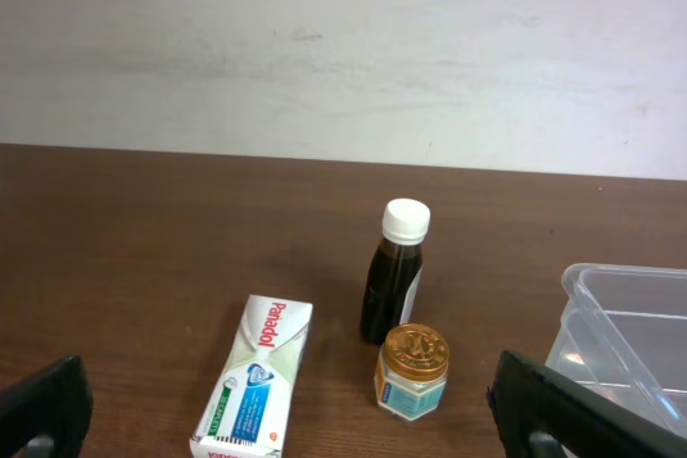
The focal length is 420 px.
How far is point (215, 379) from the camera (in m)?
0.300
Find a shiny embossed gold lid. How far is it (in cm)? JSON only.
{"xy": [415, 348], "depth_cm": 26.2}
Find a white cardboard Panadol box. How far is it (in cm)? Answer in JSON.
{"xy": [240, 427], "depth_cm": 23.5}
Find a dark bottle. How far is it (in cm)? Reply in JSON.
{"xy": [394, 271], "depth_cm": 29.3}
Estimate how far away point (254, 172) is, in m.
0.600
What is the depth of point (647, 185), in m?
0.584
